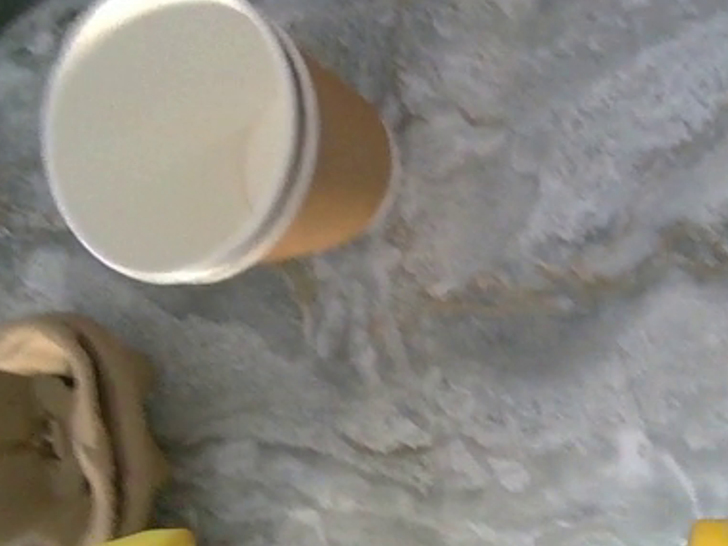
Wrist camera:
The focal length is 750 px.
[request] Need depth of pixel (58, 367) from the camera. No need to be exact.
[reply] 0.32 metres
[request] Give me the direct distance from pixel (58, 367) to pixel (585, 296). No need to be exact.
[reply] 0.22 metres
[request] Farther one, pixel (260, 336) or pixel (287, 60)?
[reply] pixel (260, 336)
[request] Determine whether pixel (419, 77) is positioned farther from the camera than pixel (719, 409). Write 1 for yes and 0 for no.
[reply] 1
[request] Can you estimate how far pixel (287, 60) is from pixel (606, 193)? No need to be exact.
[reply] 0.13 metres
